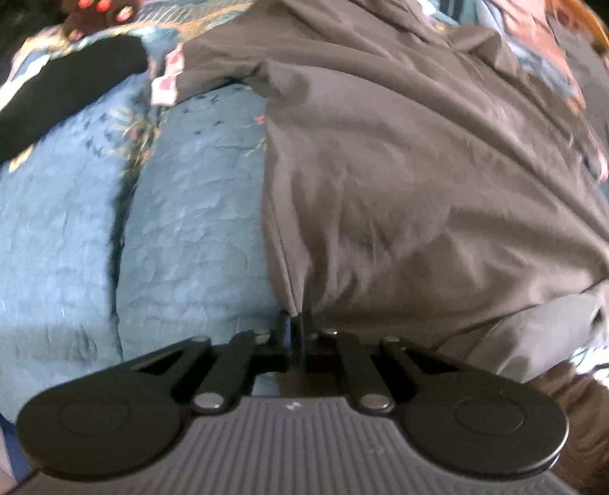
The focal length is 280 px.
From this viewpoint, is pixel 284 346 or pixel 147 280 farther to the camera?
pixel 147 280

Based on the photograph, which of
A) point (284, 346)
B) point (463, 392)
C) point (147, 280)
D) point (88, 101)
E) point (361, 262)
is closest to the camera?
point (463, 392)

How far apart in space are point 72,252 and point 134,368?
0.195m

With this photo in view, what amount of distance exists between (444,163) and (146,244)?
0.230 metres

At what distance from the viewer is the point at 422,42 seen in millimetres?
272

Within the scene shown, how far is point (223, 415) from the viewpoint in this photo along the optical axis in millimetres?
52

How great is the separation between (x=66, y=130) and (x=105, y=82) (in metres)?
0.076

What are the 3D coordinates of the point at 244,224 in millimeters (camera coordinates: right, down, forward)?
(-30, -14, 183)

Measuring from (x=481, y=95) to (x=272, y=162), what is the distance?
0.269 meters

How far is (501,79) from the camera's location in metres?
0.266

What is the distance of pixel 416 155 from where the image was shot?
17.8cm

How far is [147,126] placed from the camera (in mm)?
286

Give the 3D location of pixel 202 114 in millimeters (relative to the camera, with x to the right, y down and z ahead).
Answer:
(-80, -120, 230)

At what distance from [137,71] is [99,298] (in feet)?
0.915

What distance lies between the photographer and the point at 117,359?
192 millimetres

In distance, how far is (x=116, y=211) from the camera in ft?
0.755

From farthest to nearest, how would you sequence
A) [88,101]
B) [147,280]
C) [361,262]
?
[88,101], [147,280], [361,262]

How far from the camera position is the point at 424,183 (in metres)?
0.169

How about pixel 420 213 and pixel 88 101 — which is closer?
pixel 420 213

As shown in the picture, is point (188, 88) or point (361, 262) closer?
point (361, 262)

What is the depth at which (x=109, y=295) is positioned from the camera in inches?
7.99

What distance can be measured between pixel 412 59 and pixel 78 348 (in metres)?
0.440

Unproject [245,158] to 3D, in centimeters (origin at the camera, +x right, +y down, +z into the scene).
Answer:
(-3.3, -6.5, 20.2)
